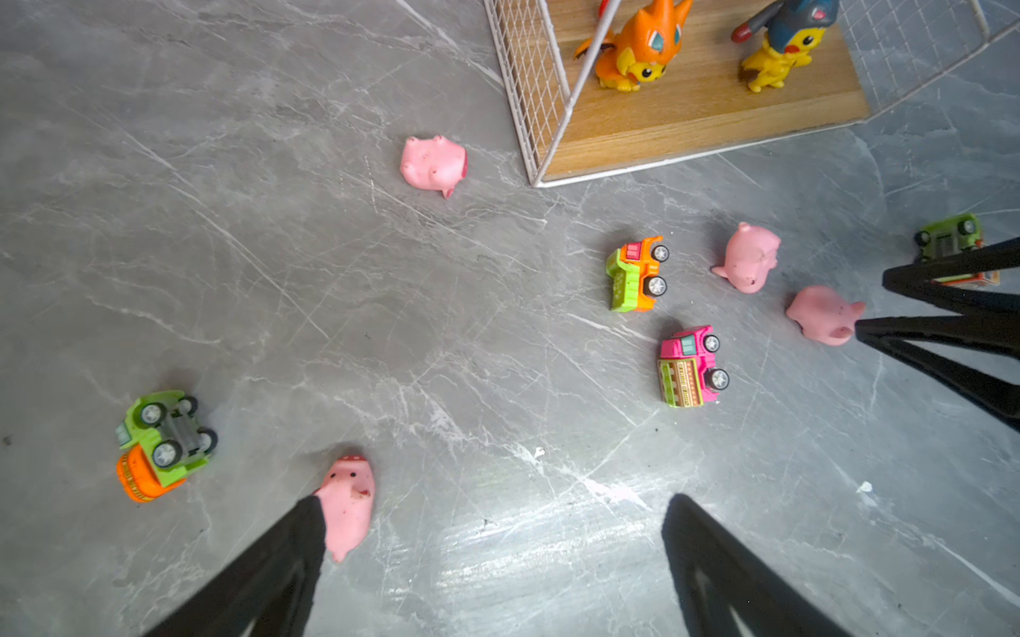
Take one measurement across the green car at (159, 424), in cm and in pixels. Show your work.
True span ≈ 4.7 cm
Edges: (142, 396), (189, 474)
Apparent span = √((189 − 142)² + (474 − 396)²) = 91 px
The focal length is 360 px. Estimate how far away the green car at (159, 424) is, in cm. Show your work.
Distance from the camera = focal length × true span ÷ apparent span = 360 × 4.7 ÷ 91 = 18.6 cm
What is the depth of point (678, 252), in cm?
27.4
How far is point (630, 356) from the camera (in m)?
0.26
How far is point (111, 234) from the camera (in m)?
0.23
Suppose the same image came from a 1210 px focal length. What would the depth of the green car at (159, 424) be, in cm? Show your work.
Distance from the camera = focal length × true span ÷ apparent span = 1210 × 4.7 ÷ 91 = 62.5 cm
